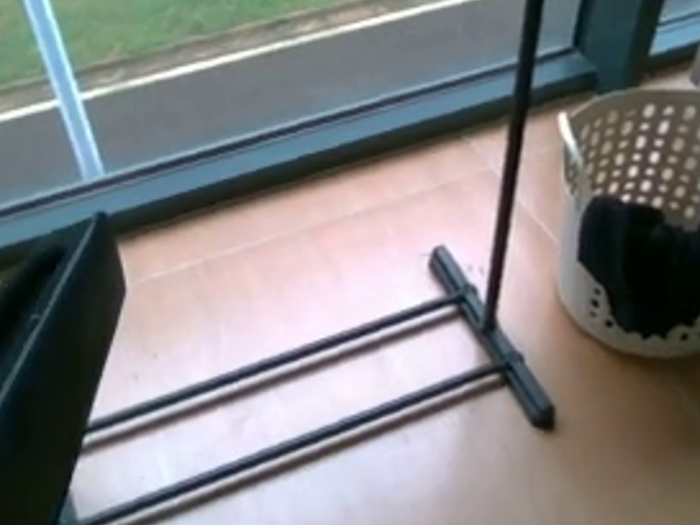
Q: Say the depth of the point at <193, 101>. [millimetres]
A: about 1602 mm
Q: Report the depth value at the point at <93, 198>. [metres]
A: about 1.587 m
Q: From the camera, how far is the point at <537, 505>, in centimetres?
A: about 126.8 cm
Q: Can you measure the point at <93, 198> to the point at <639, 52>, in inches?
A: about 45.7 in
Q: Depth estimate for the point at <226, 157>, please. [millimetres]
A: about 1668 mm
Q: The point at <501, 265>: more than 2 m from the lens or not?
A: no
